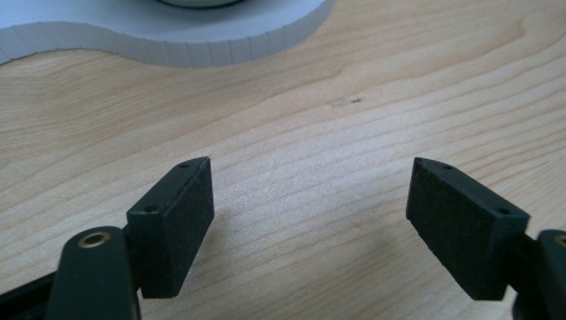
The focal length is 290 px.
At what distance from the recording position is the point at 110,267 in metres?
0.054

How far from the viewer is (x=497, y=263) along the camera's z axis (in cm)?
7.0

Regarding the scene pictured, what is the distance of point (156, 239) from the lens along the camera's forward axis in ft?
0.221

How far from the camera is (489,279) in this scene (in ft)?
0.235
